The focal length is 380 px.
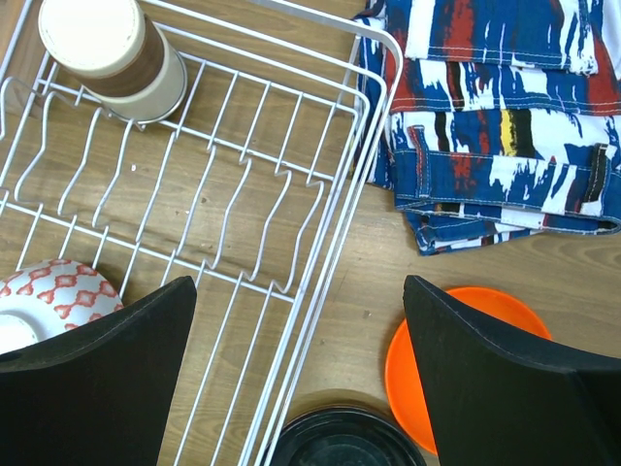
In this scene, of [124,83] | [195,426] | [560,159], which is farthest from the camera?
[195,426]

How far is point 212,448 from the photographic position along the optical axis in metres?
0.341

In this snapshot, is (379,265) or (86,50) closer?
(86,50)

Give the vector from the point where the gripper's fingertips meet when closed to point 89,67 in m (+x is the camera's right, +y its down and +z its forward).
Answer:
(-0.133, -0.124, 0.086)

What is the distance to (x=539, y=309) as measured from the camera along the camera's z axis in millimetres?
343

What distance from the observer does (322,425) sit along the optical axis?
32.1 centimetres

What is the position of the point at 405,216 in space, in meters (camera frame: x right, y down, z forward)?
(0.083, -0.017, 0.345)

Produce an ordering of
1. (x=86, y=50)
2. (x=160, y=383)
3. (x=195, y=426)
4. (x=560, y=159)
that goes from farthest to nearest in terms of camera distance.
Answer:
(x=195, y=426) → (x=560, y=159) → (x=86, y=50) → (x=160, y=383)

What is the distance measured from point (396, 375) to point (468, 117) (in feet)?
0.739

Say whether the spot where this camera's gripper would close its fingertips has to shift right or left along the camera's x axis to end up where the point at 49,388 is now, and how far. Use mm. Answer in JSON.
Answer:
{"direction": "left", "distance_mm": 42}

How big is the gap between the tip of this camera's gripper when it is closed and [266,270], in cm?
19.9

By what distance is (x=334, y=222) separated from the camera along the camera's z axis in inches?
13.63

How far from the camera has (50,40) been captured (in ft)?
0.764

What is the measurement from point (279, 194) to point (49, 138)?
220 millimetres

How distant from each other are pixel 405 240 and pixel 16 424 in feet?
1.030

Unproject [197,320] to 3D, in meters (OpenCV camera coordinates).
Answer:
(-0.104, 0.077, 0.343)

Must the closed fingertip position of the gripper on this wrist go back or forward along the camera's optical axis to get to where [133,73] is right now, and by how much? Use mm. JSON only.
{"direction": "forward", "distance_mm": 101}

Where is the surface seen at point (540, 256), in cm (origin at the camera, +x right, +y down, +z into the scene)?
(20.8, 2.0, 34.5)

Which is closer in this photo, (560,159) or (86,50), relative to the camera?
(86,50)

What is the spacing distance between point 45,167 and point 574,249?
49.2 cm

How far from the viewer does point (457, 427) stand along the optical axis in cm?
9.7

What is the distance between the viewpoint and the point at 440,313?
0.108 meters

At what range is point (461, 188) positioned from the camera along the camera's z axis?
12.20 inches

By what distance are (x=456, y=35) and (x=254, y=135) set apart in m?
0.190

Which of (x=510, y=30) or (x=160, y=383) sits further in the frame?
(x=510, y=30)

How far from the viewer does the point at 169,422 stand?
342 millimetres

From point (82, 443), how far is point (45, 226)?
1.105 feet
